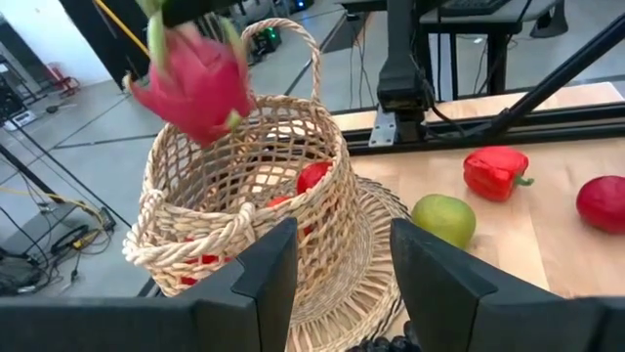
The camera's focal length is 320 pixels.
> Which way, left or right in the image, would the red apple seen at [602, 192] be shoved if the lime were pushed straight into it?
right
> If a text caption were centered exactly between the red apple and the lime, on which side of the caption would the lime be: left or right?
left
